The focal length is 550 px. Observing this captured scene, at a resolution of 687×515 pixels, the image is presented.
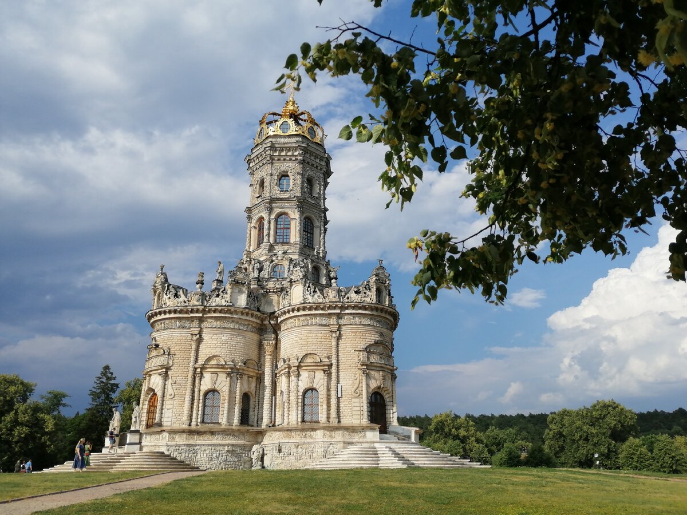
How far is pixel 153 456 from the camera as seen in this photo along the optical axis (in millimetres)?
31641

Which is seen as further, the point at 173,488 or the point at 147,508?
the point at 173,488

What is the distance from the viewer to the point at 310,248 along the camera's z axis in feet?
145

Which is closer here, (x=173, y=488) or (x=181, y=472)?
(x=173, y=488)

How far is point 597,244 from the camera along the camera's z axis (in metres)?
6.67

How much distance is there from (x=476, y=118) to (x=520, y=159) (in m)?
0.95

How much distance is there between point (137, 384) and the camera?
62.0 m

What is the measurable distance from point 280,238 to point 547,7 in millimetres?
39456

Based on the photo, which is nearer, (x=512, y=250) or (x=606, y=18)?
(x=606, y=18)

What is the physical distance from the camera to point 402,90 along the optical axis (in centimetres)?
532

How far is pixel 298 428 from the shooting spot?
3294cm

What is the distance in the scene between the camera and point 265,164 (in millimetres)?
45406

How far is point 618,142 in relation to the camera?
6164mm

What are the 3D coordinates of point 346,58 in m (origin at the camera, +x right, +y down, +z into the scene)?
(0.03, -1.94, 5.37)

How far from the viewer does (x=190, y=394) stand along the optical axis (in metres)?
34.8

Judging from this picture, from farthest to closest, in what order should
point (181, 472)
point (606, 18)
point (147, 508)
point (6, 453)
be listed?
point (6, 453), point (181, 472), point (147, 508), point (606, 18)

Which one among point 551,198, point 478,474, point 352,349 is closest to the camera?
point 551,198

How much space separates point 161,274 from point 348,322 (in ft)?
45.8

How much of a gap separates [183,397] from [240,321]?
236 inches

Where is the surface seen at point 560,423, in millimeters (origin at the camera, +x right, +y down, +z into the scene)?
(24151, 18536, 61562)

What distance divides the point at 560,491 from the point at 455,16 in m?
15.0

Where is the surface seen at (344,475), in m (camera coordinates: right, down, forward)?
(0.06, 8.53, 21.62)

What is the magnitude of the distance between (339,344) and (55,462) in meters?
29.9
